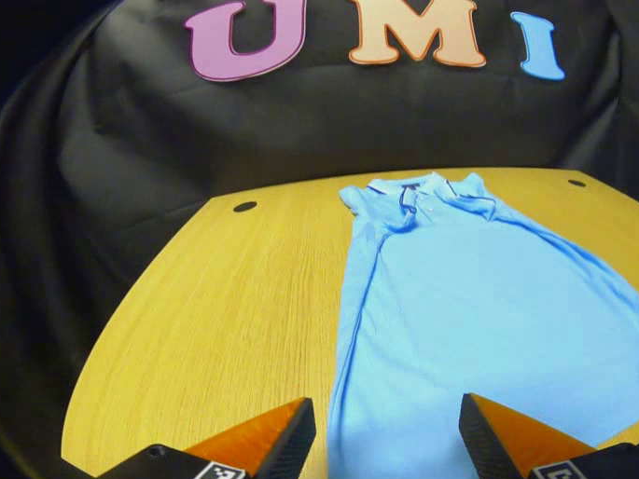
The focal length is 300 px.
In this picture, how far from the camera is the spot at pixel (565, 175)? A rough figure will do. Don't use digits.
=> fifty-nine centimetres
In this picture, how far from the camera is the spot at pixel (309, 102)? A rough figure will do. Don't use digits.
=> sixty-one centimetres
In this picture, how far from the camera is the spot at pixel (546, 274)? A rough figure will do. Don't use digits.
=> twenty-six centimetres
In this picture, how far from the camera is the spot at pixel (452, 95)? A rough figure will do. Don't use digits.
=> fifty-eight centimetres
In this picture, how far from the camera is the spot at pixel (230, 267)? A rough figure will do. Don't use digits.
=> forty centimetres
